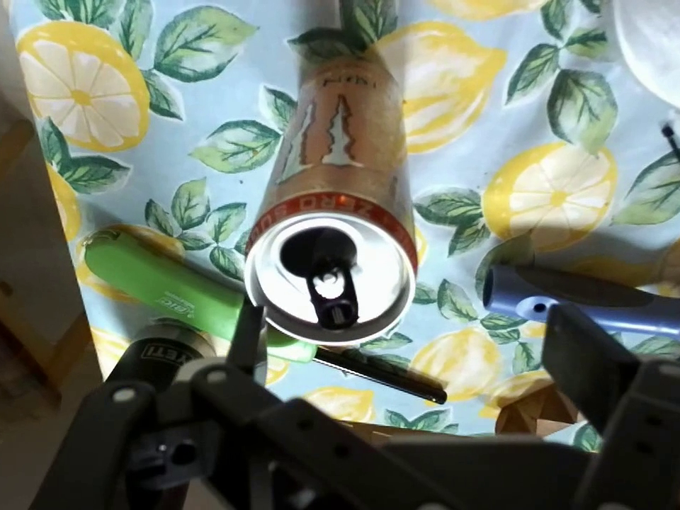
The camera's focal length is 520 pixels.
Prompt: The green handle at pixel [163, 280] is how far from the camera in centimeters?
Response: Approx. 34.5 cm

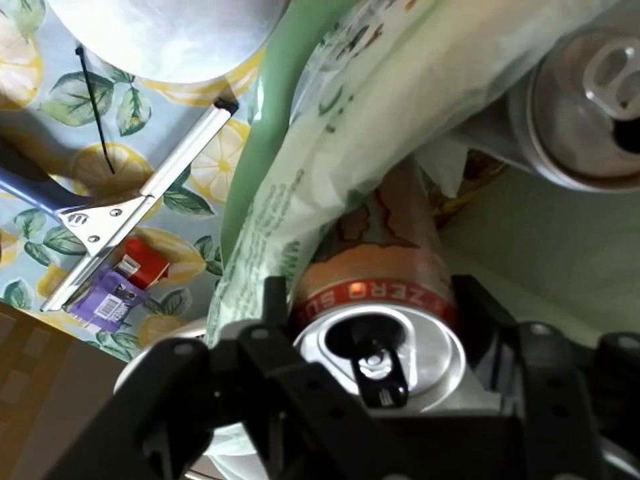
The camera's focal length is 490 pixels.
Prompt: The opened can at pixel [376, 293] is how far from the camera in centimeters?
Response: Approx. 13.8 cm

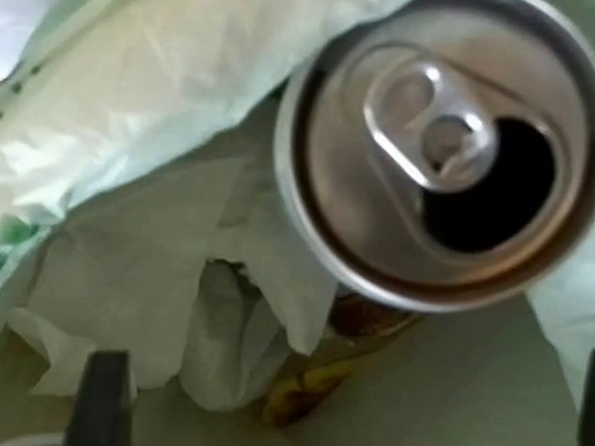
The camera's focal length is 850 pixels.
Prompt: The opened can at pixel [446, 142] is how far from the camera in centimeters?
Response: Approx. 14.3 cm

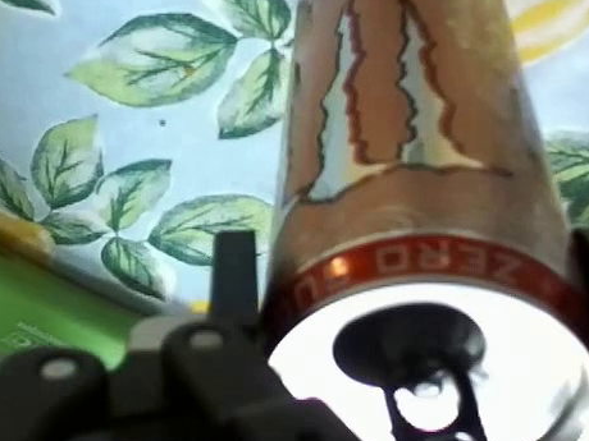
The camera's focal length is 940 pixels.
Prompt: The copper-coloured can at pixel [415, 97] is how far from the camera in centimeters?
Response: Approx. 17.0 cm

